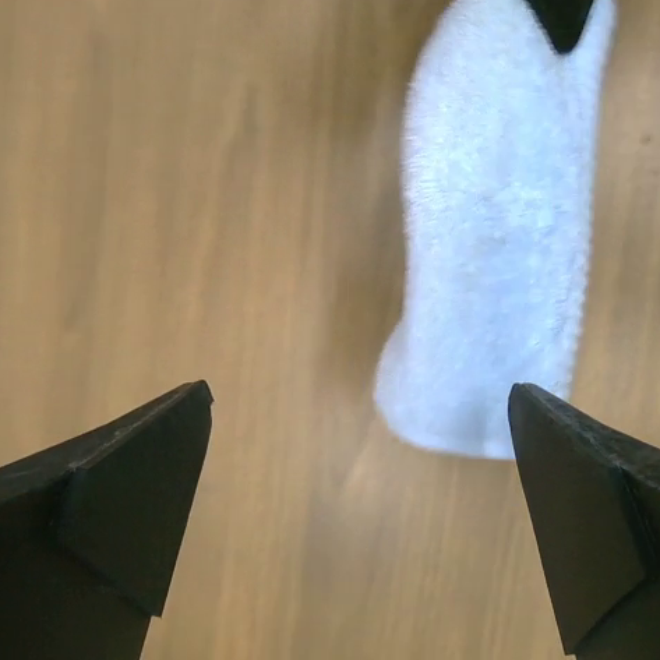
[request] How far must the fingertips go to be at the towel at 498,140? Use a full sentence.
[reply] The gap between the jaw tips and the towel at 498,140 is about 0.101 metres.
